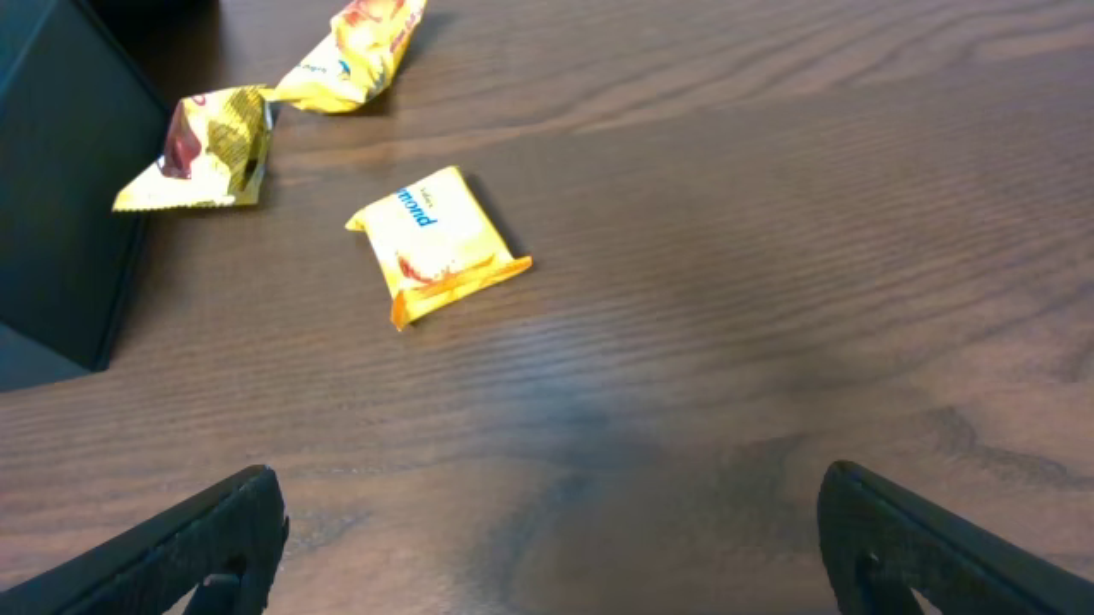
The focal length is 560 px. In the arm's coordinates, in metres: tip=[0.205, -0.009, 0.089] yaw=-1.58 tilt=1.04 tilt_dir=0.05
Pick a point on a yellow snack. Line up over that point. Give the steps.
Yellow snack: pixel (207, 173)
Going straight down, the gripper lands at: (574, 593)
Gap right in the image ≈ -0.167 m
Gap up in the image ≈ 0.173 m
Image right, in the arm's axes = (cos(yaw), sin(yaw)) = (cos(-1.58), sin(-1.58)) = (-0.009, -1.000)
Image up, in the arm's axes = (-sin(yaw), cos(yaw)) = (1.000, -0.009)
Move = gap right × image right + gap up × image up = -0.167 × (-0.009, -1.000) + 0.173 × (1.000, -0.009) = (0.175, 0.165) m
New position = tip + move = (0.205, -0.009) + (0.175, 0.165) = (0.380, 0.156) m
Length of the move = √(0.175² + 0.165²) = 0.241 m
Lined up before the move (within 0.02 m)? 0.241 ≥ 0.02, so no
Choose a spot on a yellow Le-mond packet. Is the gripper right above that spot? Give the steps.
Yellow Le-mond packet: pixel (438, 246)
Going straight down, the gripper lands at: (574, 593)
Gap right in the image ≈ -0.051 m
Gap up in the image ≈ 0.126 m
Image right, in the arm's axes = (cos(yaw), sin(yaw)) = (cos(-1.58), sin(-1.58)) = (-0.009, -1.000)
Image up, in the arm's axes = (-sin(yaw), cos(yaw)) = (1.000, -0.009)
Move = gap right × image right + gap up × image up = -0.051 × (-0.009, -1.000) + 0.126 × (1.000, -0.009) = (0.126, 0.050) m
New position = tip + move = (0.205, -0.009) + (0.126, 0.050) = (0.331, 0.041) m
Length of the move = √(0.126² + 0.050²) = 0.136 m
Lined up (within 0.02 m)? 0.136 ≥ 0.02, so no
